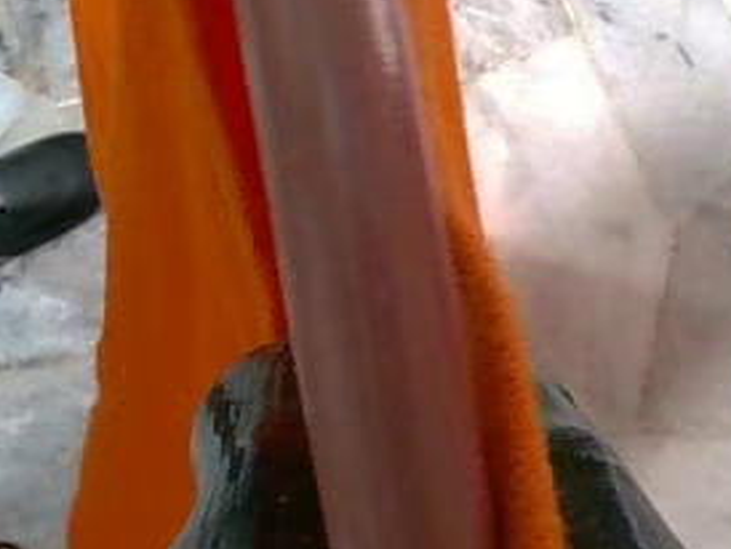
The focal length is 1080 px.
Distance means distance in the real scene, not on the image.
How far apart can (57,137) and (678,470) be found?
1.619 ft

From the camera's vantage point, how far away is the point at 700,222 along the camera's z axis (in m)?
0.80

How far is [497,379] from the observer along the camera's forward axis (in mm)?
64

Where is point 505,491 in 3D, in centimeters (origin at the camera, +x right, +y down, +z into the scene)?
(0.8, 1.3, 6.1)

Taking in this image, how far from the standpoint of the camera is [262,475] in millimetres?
69

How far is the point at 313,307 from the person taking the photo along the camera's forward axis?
0.06 m

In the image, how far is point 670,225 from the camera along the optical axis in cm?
79.8

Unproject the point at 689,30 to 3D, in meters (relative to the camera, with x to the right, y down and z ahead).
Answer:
(0.249, -0.186, 0.846)

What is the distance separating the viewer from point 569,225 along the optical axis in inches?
31.24

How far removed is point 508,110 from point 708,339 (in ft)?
0.73

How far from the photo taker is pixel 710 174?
81.1 cm

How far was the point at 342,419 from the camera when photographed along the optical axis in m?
0.06

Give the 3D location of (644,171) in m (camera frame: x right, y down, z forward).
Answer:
(0.207, -0.075, 0.809)

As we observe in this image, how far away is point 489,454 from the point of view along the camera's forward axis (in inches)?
2.46
